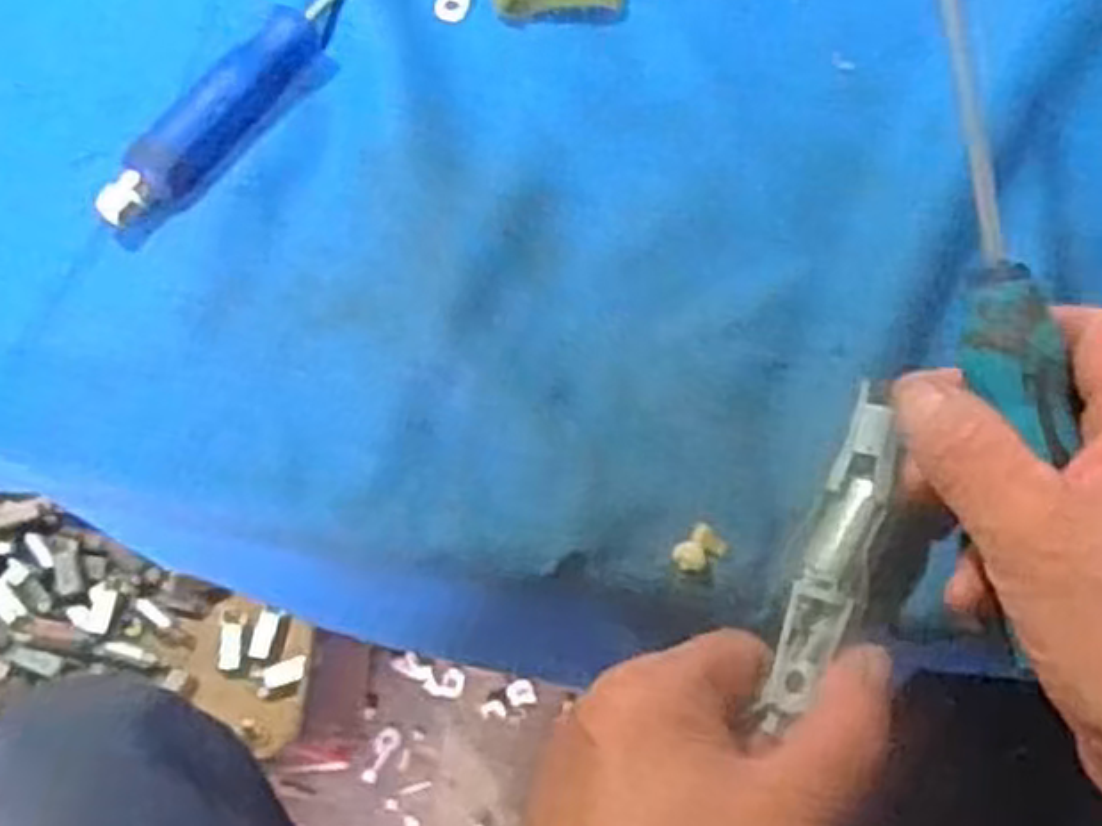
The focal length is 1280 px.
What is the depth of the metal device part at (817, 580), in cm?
35.7
